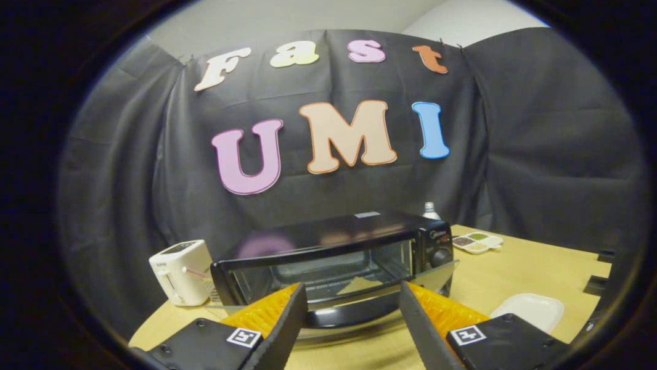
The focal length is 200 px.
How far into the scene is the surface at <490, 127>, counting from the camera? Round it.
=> 30 inches
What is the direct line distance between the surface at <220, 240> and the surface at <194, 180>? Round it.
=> 11 inches
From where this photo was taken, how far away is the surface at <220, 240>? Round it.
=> 27 inches
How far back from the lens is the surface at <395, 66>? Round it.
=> 30 inches
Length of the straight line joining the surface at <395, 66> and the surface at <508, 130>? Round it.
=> 25 inches
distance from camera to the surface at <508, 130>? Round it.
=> 26 inches
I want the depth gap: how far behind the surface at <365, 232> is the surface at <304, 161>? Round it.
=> 18 inches
